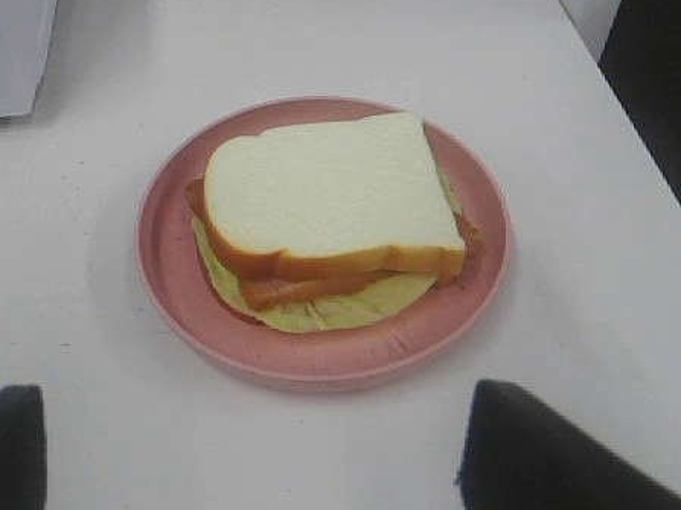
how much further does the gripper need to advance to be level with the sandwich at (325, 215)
Roughly 0.276 m ahead of the tips.

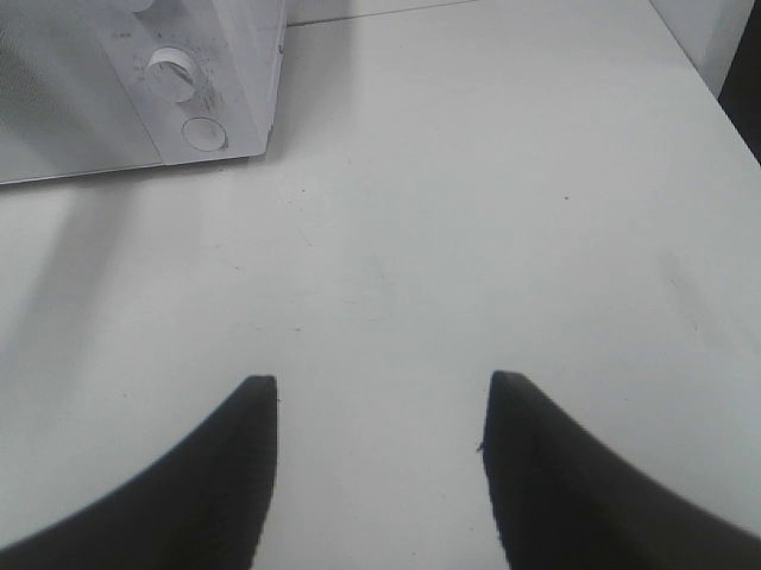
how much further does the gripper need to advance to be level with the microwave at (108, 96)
Roughly 0.396 m ahead of the tips.

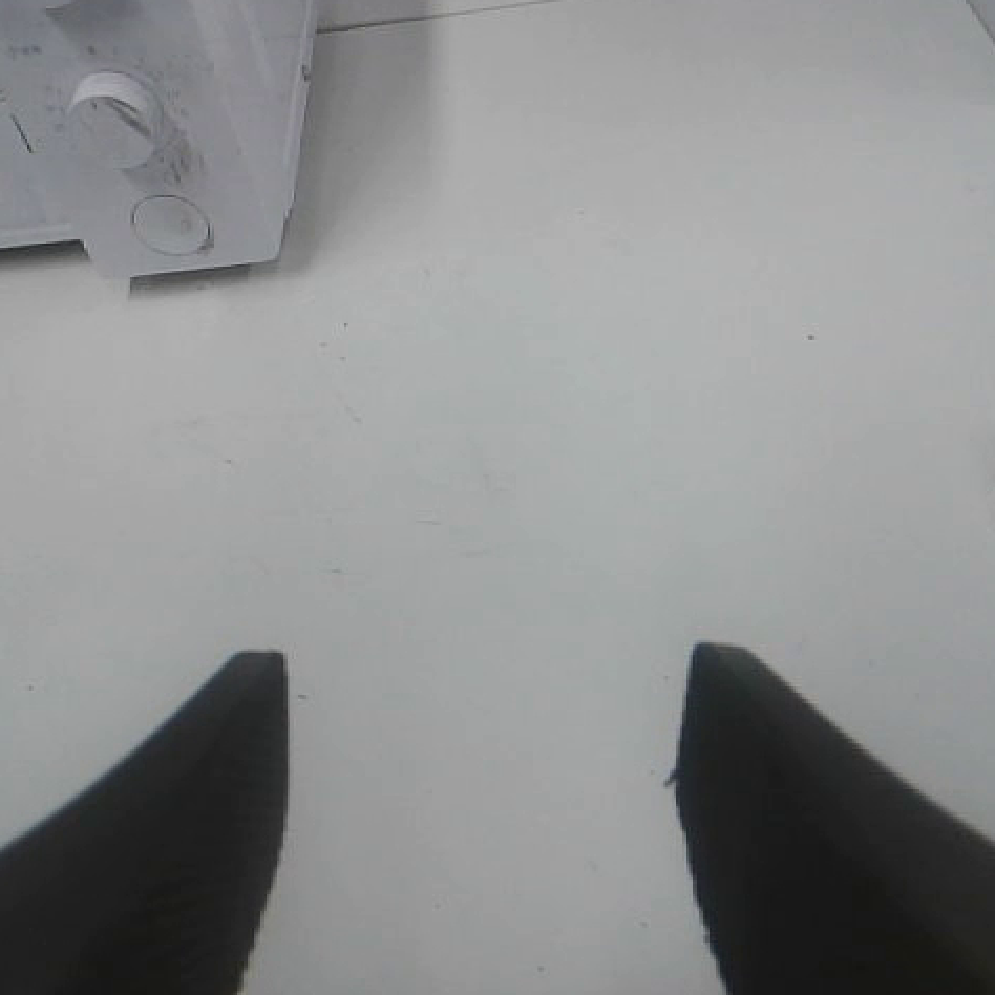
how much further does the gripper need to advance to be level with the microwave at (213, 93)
Roughly 0.380 m ahead of the tips.

